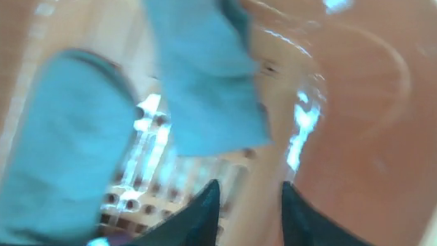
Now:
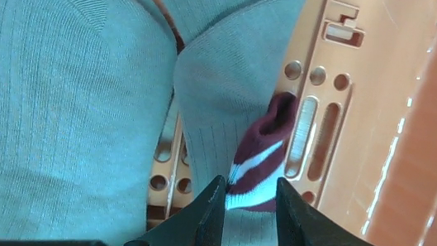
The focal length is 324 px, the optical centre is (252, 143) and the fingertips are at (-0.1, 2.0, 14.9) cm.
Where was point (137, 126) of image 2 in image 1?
[105, 158]
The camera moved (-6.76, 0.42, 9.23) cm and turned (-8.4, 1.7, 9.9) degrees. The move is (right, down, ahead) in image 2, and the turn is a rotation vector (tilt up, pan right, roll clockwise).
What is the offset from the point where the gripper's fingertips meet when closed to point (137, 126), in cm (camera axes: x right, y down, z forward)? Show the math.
Same point in image 1: (105, 158)
Lens distortion: small
Without the rotation = (105, 158) rotated by (8.4, -1.7, -9.9) degrees = (94, 137)
Disparity in x = 94 − 137 = -43 px
Pixels from centre = 94 − 252 = -158 px
Depth = (focal length × move right − pixels from centre × move ahead) ÷ disparity = (324 × (-6.76) − (-158) × 9.23) ÷ (-43) = (-2190.24 − (-1458.34)) ÷ (-43) = -731.9 ÷ (-43) = 17.0 cm
Right of the camera = (x − centre x) × depth ÷ focal length = (137 − 252) × 17.0 ÷ 324 = -6.0 cm
Down from the camera = (y − centre y) × depth ÷ focal length = (126 − 143) × 17.0 ÷ 324 = -0.9 cm
From the fingertips = (right, down, depth) − fingertips = (-6.0, -0.9, 17.0) − (-0.1, 2.0, 14.9) = (-5.9, -2.9, 2.1) cm
If I closed now, would that point be between the fingertips? no
